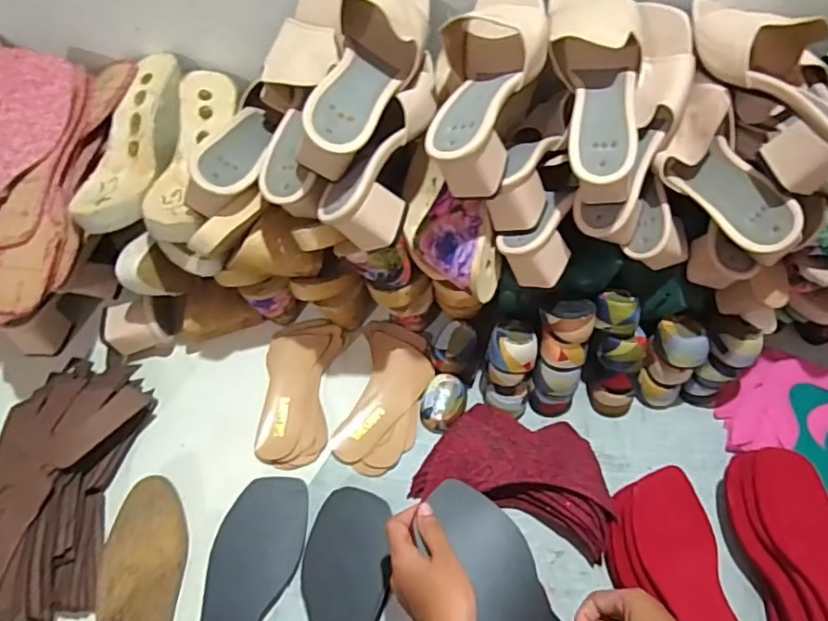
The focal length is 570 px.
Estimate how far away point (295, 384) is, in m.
0.67
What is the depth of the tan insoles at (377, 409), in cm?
68.1
